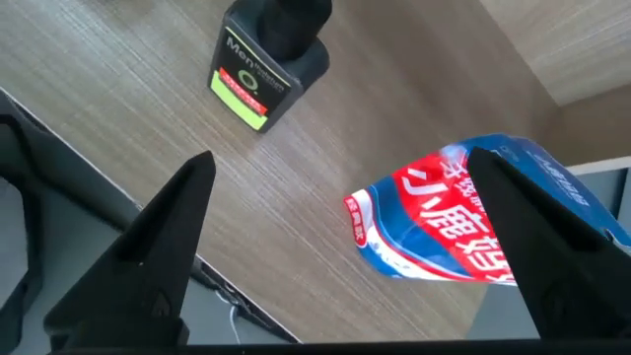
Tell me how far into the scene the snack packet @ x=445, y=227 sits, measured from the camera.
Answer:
22.4 centimetres.
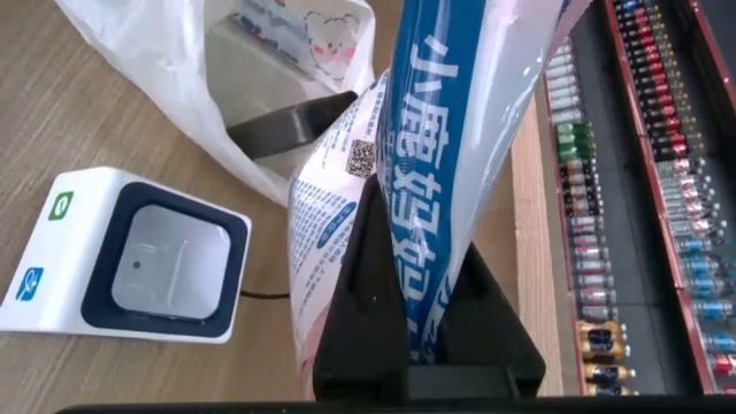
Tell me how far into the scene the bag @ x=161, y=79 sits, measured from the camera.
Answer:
26.5 centimetres.
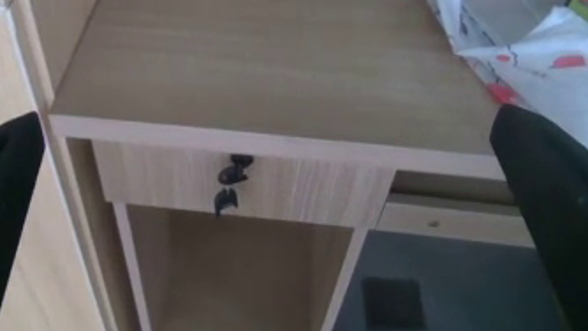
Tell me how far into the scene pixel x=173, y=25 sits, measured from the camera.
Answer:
59.3 centimetres.
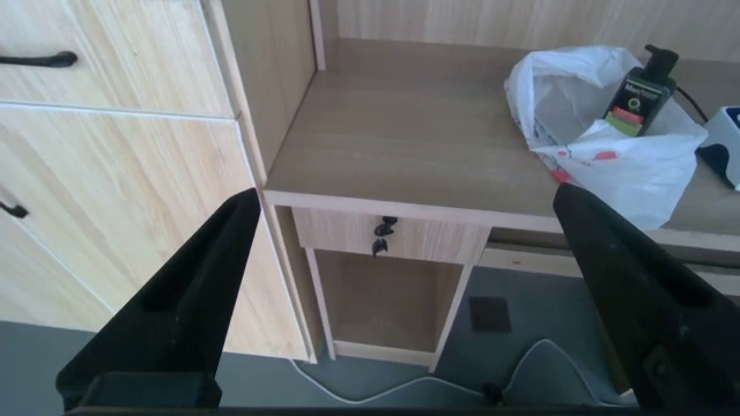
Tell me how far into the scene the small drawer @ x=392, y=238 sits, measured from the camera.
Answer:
58.0 centimetres.
